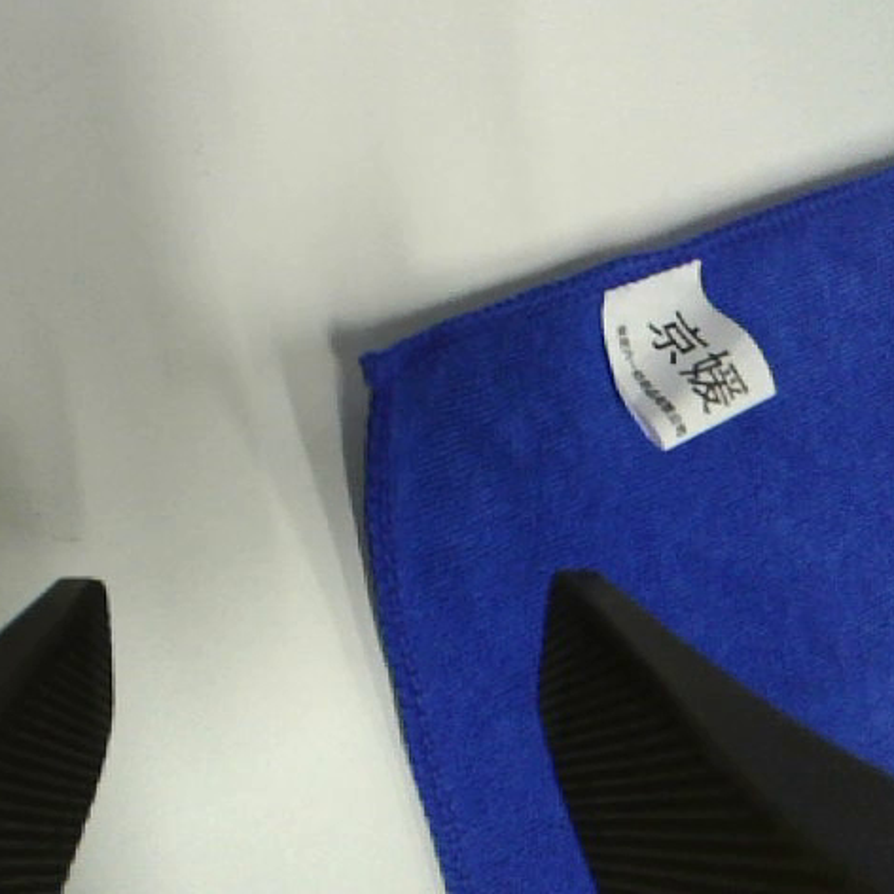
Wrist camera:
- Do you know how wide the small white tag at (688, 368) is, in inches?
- 1.0 inches
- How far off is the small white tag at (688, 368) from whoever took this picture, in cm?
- 17.5 centimetres
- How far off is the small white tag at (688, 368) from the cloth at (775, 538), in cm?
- 5.1 centimetres
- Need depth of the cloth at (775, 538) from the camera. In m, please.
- 0.200 metres
